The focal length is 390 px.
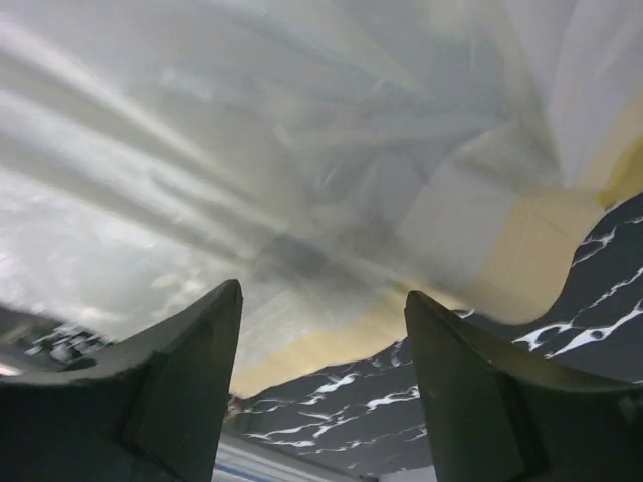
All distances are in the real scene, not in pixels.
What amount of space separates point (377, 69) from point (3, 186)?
0.439 feet

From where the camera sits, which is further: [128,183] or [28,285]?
[28,285]

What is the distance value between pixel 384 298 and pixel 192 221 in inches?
3.18

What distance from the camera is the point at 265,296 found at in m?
0.17

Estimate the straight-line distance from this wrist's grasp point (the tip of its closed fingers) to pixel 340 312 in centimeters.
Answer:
2.7

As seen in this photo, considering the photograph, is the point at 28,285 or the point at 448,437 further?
the point at 28,285

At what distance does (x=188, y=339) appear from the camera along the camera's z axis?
94mm

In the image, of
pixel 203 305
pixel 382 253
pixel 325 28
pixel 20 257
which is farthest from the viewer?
pixel 20 257

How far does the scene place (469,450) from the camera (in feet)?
0.28

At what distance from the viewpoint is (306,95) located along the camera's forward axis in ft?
0.33

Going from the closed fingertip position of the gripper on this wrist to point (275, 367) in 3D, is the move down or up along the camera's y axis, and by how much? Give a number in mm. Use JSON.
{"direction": "down", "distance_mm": 48}

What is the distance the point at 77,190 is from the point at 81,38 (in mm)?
56

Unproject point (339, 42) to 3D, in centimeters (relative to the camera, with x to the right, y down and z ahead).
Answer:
(0.3, -4.7, 9.1)

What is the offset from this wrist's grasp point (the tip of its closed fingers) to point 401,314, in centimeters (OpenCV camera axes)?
(3.4, 1.0, 2.0)

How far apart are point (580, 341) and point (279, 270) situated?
13.5 cm

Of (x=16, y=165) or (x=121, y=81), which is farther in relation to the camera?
(x=16, y=165)

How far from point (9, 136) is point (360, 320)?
5.62 inches

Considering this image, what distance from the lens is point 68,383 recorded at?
5.5cm

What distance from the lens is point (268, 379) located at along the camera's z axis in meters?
0.23

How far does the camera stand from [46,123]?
11.5cm

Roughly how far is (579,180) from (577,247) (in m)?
0.03

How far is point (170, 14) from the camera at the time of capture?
0.09 m

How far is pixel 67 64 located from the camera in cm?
10.2

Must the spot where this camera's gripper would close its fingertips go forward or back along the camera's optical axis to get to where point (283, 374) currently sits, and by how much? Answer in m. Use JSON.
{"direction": "forward", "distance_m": 0.073}

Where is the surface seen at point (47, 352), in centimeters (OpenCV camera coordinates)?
(-16.8, 6.5, 23.6)

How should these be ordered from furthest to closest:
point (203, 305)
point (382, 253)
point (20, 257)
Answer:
point (20, 257)
point (382, 253)
point (203, 305)

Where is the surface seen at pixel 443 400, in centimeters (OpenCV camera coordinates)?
(3.1, 4.1, 10.4)
